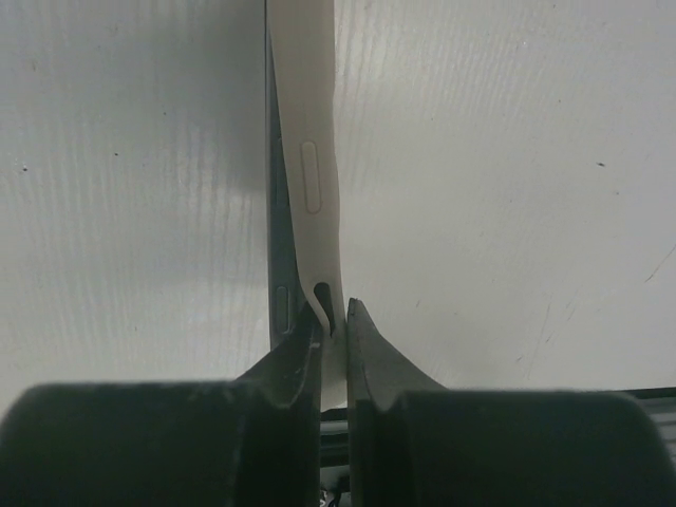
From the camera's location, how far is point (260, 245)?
19.7cm

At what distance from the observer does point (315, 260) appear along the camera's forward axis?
10.9cm

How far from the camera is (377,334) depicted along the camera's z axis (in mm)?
107

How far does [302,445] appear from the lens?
0.180 feet

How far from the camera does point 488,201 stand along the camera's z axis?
209mm

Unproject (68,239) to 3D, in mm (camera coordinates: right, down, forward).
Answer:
(-117, -9, 177)

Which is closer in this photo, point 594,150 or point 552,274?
point 594,150

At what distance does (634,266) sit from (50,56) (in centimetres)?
31.9

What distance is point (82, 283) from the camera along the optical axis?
0.189 m

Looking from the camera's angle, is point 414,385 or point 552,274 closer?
point 414,385

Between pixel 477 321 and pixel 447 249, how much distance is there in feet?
0.207

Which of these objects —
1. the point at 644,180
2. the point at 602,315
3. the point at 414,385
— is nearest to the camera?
the point at 414,385

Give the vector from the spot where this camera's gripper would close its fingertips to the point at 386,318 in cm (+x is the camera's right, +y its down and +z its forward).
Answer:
(2.8, 1.7, 8.9)

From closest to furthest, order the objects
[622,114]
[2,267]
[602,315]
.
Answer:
[2,267], [622,114], [602,315]

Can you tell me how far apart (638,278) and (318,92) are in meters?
0.271

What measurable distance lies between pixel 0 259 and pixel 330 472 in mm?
254

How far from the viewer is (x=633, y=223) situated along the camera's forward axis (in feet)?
0.781

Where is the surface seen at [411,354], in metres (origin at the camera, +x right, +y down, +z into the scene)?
(0.045, 0.060, 0.260)

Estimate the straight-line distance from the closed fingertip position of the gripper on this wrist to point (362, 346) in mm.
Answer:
53

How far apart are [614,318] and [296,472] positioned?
296mm

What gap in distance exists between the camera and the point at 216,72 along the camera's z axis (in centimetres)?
15.4

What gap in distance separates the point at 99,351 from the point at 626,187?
29.4cm

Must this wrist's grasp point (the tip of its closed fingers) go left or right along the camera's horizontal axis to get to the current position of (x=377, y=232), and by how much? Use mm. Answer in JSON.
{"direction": "right", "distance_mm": 21}

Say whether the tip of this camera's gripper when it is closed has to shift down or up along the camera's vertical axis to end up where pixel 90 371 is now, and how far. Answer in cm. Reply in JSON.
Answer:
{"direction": "down", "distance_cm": 4.2}

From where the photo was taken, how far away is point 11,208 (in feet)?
0.542

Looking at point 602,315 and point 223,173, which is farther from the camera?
point 602,315

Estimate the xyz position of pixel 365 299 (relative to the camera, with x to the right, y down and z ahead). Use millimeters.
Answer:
(15, 22, 228)
